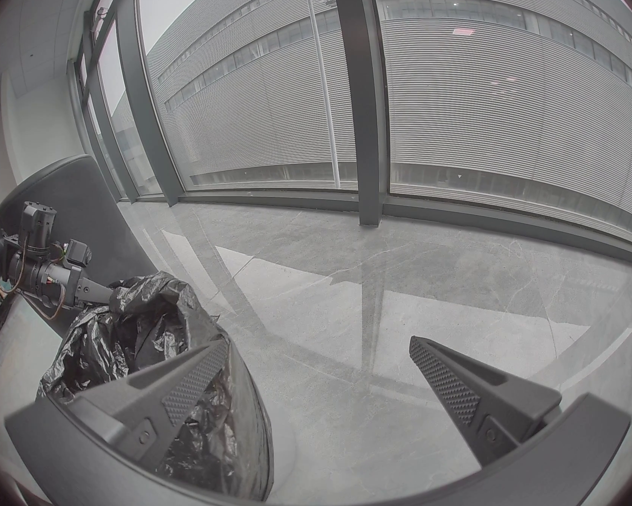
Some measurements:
From the lens, the spot at pixel (253, 294) is about 18.4 inches away.
Of the spot at pixel (445, 364) and the spot at pixel (230, 221), the one with the larger depth is the spot at pixel (230, 221).
Along the camera's viewing axis, the spot at pixel (287, 140) is 28.7 inches out.
Measured from the camera, the spot at pixel (260, 312) is 16.5 inches away.
